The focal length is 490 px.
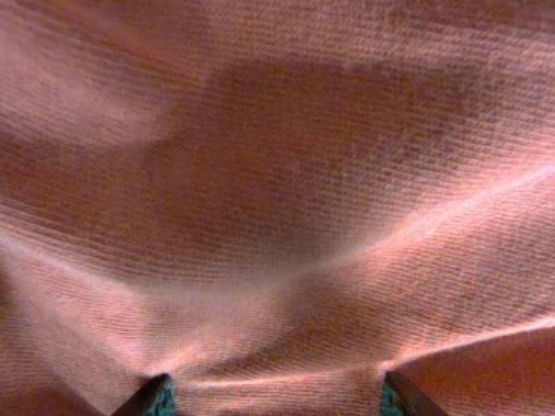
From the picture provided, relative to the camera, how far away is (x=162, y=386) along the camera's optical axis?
0.09 meters

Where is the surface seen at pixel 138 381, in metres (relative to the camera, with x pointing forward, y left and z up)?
(0.100, 0.029, -0.036)

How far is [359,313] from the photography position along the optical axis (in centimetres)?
9.5

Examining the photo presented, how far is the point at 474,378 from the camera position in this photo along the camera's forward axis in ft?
0.34

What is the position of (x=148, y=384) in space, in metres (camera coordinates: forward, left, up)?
(0.086, 0.023, -0.031)

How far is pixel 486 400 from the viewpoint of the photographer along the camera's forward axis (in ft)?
0.33

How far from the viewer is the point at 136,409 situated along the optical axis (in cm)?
7.6

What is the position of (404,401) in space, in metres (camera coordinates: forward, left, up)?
(0.078, -0.020, -0.031)

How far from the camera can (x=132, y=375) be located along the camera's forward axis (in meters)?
0.10

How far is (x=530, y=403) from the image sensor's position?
0.10 metres

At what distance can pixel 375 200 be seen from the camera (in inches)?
3.13

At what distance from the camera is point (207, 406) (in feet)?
0.34
